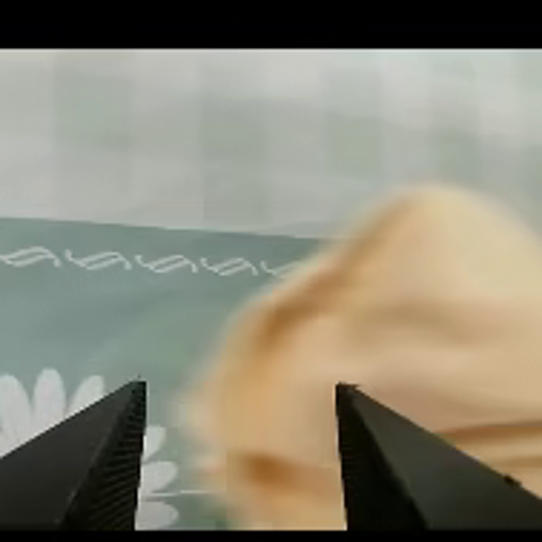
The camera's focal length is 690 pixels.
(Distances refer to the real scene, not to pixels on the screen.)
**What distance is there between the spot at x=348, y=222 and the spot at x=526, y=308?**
137 millimetres.

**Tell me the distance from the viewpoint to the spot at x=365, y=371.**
384 millimetres.

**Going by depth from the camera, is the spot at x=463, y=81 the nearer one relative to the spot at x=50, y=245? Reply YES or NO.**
NO.

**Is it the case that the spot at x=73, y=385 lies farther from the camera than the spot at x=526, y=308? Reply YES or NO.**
NO.

